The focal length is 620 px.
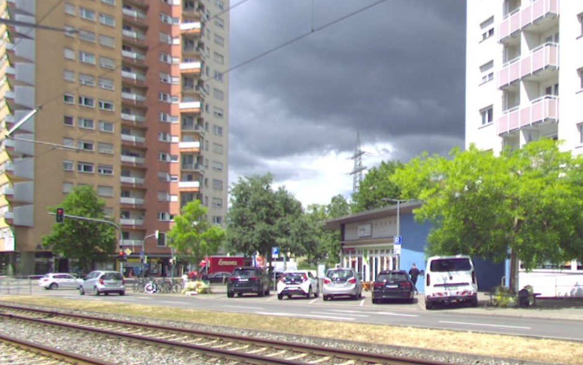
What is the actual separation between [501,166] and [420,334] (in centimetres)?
1139

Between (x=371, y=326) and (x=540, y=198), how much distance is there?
865 centimetres

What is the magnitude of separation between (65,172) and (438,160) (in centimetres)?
6872

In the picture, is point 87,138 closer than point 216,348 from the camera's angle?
No

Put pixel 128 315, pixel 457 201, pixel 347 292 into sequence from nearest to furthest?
pixel 128 315
pixel 457 201
pixel 347 292

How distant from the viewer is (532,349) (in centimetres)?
942

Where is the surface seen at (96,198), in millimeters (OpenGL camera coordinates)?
(-22383, -2115, -76176)

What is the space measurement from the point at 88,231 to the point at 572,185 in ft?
208

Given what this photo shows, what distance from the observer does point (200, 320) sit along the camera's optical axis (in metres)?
16.9

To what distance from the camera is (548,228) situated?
66.2 feet

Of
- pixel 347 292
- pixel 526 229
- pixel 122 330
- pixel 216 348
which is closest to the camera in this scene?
pixel 216 348

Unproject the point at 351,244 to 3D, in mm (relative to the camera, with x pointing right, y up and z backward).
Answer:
(5324, -5287, -53973)

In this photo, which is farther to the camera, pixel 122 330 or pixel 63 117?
pixel 63 117

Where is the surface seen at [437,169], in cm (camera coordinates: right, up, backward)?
(536, 48, -2229)

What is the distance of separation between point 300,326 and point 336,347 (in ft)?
11.2

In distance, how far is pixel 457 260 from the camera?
22.3 meters

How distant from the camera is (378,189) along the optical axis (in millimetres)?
69487

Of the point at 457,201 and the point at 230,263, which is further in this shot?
the point at 230,263

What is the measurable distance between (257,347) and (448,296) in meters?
11.4

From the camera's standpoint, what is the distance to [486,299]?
25671 mm

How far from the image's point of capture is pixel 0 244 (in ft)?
281

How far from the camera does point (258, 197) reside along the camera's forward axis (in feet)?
160

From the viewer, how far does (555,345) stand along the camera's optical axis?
10015 mm
